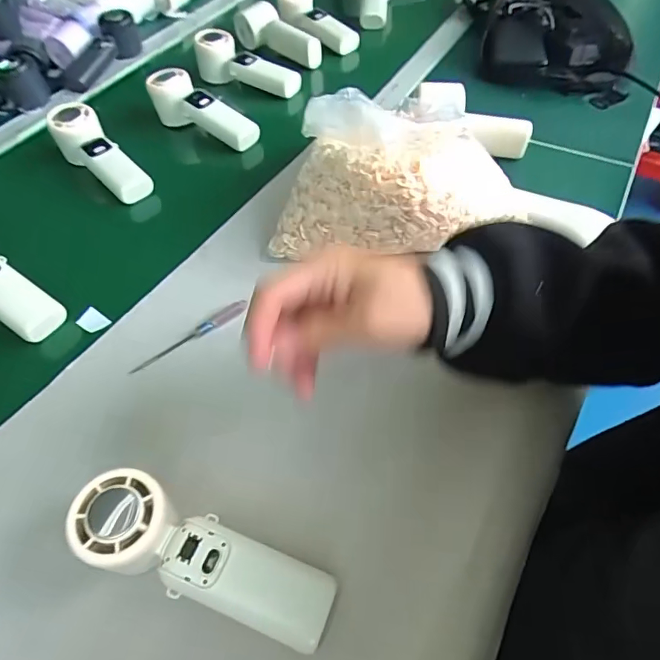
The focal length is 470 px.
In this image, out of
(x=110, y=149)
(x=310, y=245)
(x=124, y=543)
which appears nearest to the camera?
(x=124, y=543)

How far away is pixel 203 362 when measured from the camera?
0.41 m

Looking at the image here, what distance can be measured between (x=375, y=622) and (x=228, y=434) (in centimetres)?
16.6

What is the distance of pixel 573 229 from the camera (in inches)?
20.97

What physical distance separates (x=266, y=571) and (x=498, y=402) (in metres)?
0.20

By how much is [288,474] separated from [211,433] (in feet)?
0.23

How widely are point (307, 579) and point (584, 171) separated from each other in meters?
0.53

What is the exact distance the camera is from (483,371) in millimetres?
314

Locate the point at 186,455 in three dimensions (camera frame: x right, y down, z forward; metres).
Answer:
(-0.110, 0.096, 0.360)

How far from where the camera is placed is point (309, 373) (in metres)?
0.28

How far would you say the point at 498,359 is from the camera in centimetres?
30.9

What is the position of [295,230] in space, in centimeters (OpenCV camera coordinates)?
(-3.3, -9.6, 45.6)

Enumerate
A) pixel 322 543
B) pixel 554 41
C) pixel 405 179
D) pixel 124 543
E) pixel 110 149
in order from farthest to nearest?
pixel 554 41
pixel 110 149
pixel 405 179
pixel 322 543
pixel 124 543

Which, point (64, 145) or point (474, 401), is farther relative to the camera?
point (64, 145)

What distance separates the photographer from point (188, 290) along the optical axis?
462 mm

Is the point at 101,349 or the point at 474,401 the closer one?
the point at 474,401

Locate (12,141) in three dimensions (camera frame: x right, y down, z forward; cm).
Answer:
(-42.5, -25.2, 62.8)

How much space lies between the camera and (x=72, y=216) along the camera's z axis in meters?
0.72

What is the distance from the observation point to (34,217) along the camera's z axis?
70.9 centimetres

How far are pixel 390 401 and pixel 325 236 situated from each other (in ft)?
0.58

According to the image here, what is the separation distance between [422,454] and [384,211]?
0.21 meters

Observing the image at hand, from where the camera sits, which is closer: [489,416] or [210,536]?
[210,536]

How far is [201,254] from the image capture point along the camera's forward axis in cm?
48.4
